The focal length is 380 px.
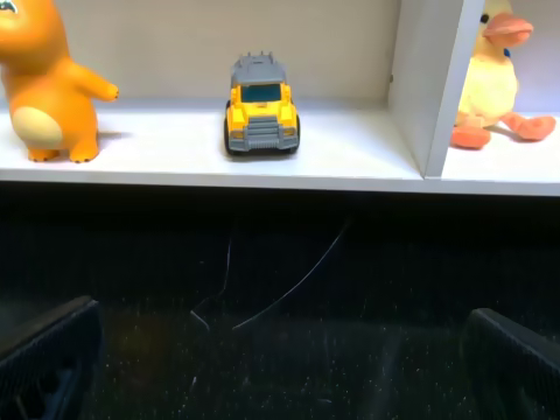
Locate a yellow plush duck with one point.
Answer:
(492, 76)

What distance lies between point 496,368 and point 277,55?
41.4 centimetres

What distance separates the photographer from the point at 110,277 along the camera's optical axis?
0.330 meters

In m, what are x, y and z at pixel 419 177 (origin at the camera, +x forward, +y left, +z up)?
(0.295, -0.106, 0.025)

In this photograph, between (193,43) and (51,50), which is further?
(193,43)

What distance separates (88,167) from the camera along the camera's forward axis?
310 millimetres

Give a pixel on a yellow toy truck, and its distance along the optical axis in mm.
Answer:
(261, 105), 301 mm

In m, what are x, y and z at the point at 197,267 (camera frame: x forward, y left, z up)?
(0.341, 0.075, -0.053)

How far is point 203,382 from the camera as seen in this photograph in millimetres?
245

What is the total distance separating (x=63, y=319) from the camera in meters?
0.082

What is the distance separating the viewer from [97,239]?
1.231 feet

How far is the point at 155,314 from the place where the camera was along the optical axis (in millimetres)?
294

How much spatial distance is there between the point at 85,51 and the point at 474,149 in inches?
17.35

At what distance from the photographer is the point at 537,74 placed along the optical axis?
1.327 ft

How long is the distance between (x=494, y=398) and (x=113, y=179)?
0.297 metres

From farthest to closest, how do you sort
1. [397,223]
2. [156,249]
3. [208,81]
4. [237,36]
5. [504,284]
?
[208,81], [237,36], [397,223], [156,249], [504,284]

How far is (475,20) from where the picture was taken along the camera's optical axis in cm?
24.1

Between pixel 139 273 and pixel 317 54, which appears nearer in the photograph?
pixel 139 273

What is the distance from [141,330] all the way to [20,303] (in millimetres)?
115
